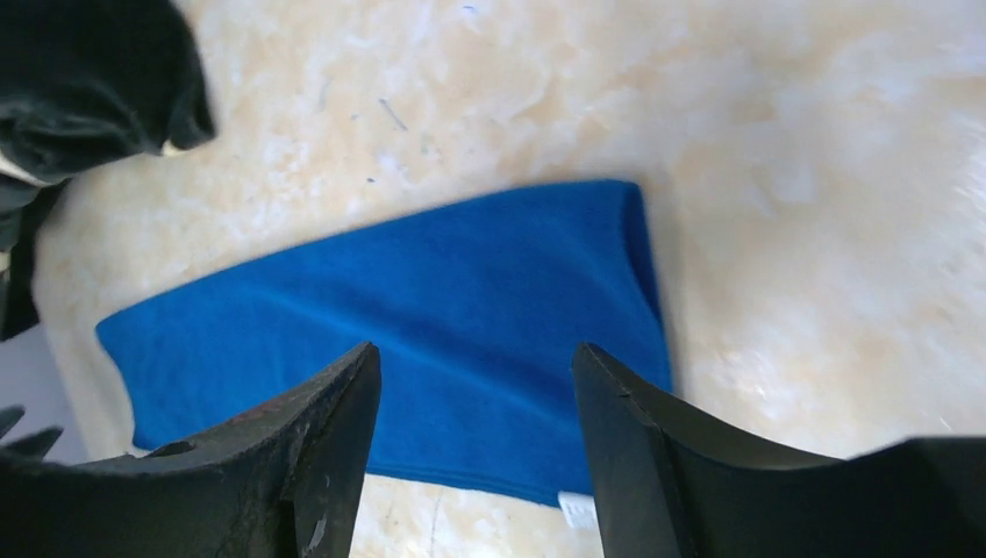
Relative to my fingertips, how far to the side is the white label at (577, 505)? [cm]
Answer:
right: 4.5 cm
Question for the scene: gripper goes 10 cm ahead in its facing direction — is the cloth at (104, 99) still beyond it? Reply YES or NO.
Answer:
YES
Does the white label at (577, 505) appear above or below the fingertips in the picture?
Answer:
below
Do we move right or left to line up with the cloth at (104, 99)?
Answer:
left
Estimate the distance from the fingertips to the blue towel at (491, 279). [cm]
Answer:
9.6 cm
